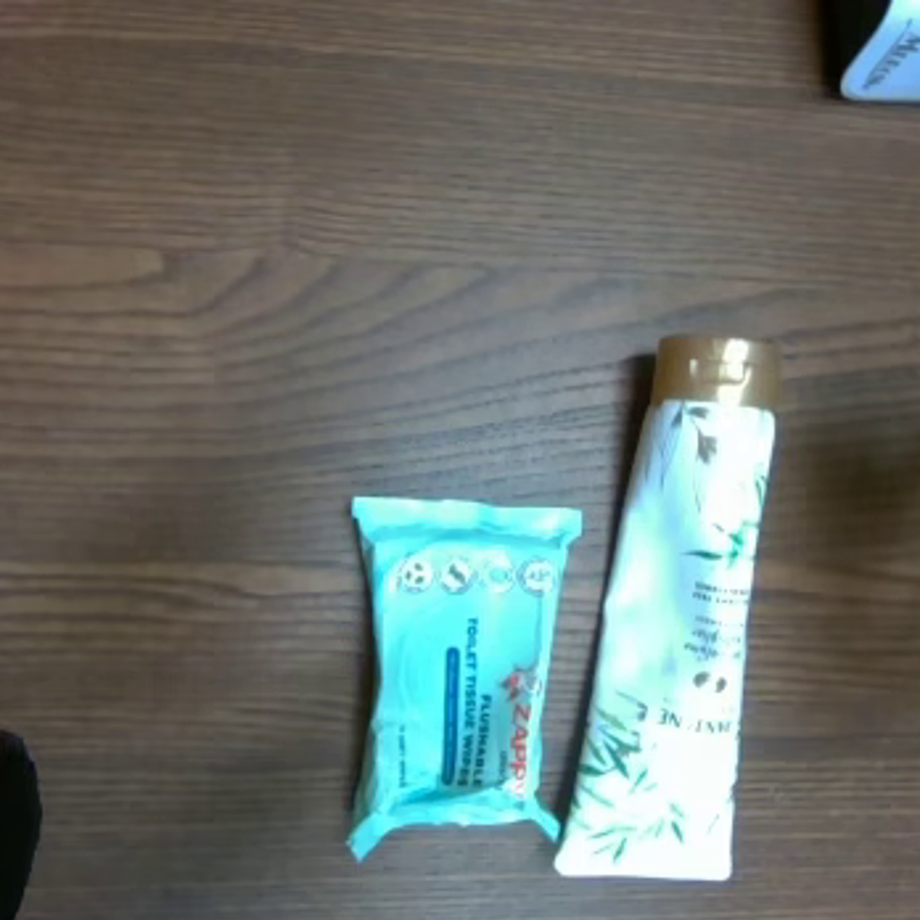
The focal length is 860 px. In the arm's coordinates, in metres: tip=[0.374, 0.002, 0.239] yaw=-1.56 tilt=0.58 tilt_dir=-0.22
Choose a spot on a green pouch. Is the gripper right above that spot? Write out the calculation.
Green pouch: pixel (463, 559)
Where the gripper would land: (375, 635)
Offset right in the picture ≈ 0.032 m
Offset up in the picture ≈ 0.028 m
Picture right, in the arm's axes = (cos(yaw), sin(yaw)) = (cos(-1.56), sin(-1.56)) = (0.011, -1.000)
Picture up, in the arm's axes = (-sin(yaw), cos(yaw)) = (1.000, 0.011)
Move = offset right × picture right + offset up × picture up = 0.032 × (0.011, -1.000) + 0.028 × (1.000, 0.011) = (0.028, -0.032) m
New position = tip + move = (0.374, 0.002) + (0.028, -0.032) = (0.402, -0.030) m
Distance to move = √(0.028² + (-0.032)²) = 0.043 m
Lined up (within 0.02 m)? 0.043 ≥ 0.02, so no
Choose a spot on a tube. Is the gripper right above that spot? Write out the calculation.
Tube: pixel (659, 762)
Where the gripper would land: (375, 635)
Offset right in the picture ≈ 0.105 m
Offset up in the picture ≈ -0.046 m
Picture right, in the arm's axes = (cos(yaw), sin(yaw)) = (cos(-1.56), sin(-1.56)) = (0.011, -1.000)
Picture up, in the arm's axes = (-sin(yaw), cos(yaw)) = (1.000, 0.011)
Move = offset right × picture right + offset up × picture up = 0.105 × (0.011, -1.000) + (-0.046) × (1.000, 0.011) = (-0.045, -0.106) m
New position = tip + move = (0.374, 0.002) + (-0.045, -0.106) = (0.329, -0.104) m
Distance to move = √((-0.045)² + (-0.106)²) = 0.115 m
Lined up (within 0.02 m)? 0.115 ≥ 0.02, so no
